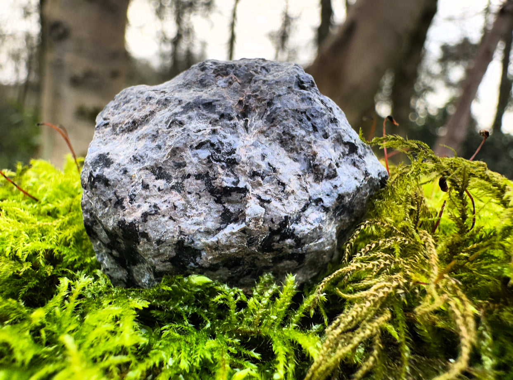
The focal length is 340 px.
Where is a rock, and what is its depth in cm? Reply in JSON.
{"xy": [225, 176], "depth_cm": 7.7}
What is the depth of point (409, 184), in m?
0.09
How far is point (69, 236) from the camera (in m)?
0.09
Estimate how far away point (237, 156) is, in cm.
7.9
